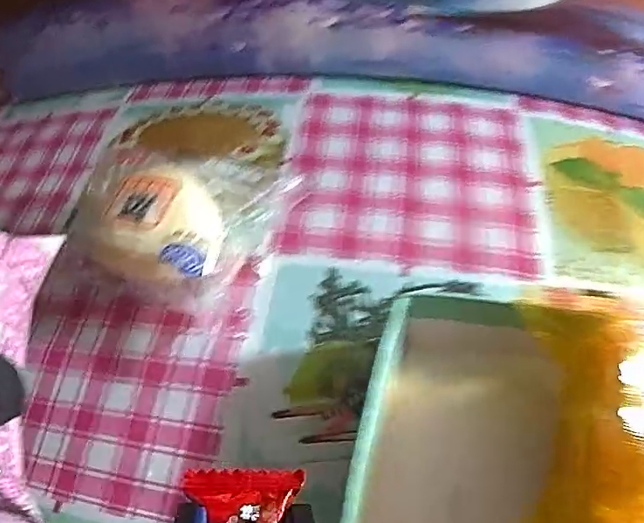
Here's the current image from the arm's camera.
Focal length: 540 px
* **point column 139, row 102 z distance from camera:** 13.1 in
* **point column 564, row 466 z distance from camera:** 5.7 in
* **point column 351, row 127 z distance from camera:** 11.5 in
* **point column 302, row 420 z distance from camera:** 7.7 in
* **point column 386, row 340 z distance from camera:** 7.0 in
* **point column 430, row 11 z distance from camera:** 11.2 in
